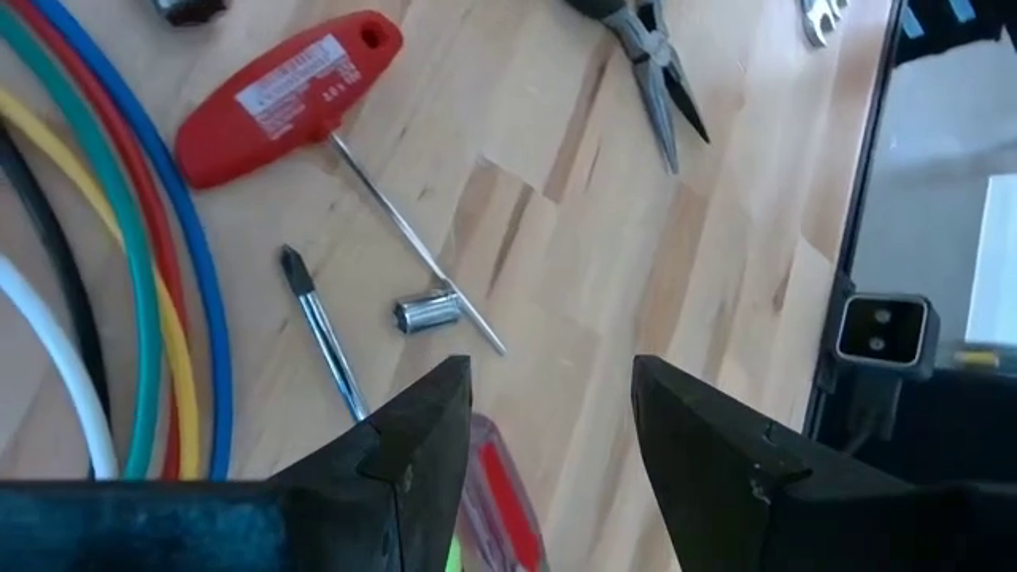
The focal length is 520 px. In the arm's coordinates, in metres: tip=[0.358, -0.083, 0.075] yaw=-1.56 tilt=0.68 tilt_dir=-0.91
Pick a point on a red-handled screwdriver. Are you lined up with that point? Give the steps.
Red-handled screwdriver: at (286, 96)
Spot straight below the gripper: (410, 353)
Gap right in the picture ≈ -0.045 m
Gap up in the picture ≈ 0.075 m
Picture right, in the arm's axes = (cos(yaw), sin(yaw)) = (cos(-1.56), sin(-1.56)) = (0.011, -1.000)
Picture up, in the arm's axes = (-sin(yaw), cos(yaw)) = (1.000, 0.011)
Move = gap right * picture right + gap up * picture up = -0.045 * (0.011, -1.000) + 0.075 * (1.000, 0.011) = (0.075, 0.046) m
Target = tip + move = (0.358, -0.083) + (0.075, 0.046) = (0.433, -0.037) m
Distance to move = sqrt(0.075^2 + 0.046^2) = 0.088 m
Lined up (within 0.02 m)? 0.088 >= 0.02, so no
